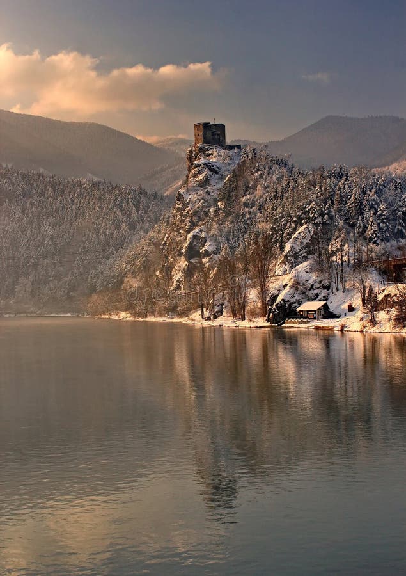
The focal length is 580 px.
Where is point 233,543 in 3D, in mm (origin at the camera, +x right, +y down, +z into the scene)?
(971, 8083, 18359)

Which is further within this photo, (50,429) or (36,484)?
(50,429)

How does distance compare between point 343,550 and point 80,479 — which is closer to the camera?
point 343,550

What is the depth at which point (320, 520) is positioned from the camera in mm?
19984

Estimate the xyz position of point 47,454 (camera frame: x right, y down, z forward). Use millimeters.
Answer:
(-7662, 8213, 28609)

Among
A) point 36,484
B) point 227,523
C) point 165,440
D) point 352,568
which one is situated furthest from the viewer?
point 165,440

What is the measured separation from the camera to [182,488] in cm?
2338

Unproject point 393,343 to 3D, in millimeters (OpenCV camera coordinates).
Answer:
(25842, 7501, 78688)

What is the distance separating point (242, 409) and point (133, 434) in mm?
8524

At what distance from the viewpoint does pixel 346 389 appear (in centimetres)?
4494

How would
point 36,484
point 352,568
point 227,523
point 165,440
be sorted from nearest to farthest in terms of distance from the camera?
point 352,568
point 227,523
point 36,484
point 165,440

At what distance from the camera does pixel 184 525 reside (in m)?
19.8

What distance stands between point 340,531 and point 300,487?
13.5 ft

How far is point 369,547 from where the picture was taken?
1797 centimetres

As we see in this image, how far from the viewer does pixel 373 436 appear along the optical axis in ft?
101

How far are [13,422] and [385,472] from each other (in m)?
22.8

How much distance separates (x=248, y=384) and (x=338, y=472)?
23171 millimetres

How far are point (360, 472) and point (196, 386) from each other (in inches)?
935

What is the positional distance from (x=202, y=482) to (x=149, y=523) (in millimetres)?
4425

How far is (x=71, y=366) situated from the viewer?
6375 centimetres

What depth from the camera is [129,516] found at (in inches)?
808

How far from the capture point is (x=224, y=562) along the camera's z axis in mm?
17125

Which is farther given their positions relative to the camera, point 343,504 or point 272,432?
point 272,432
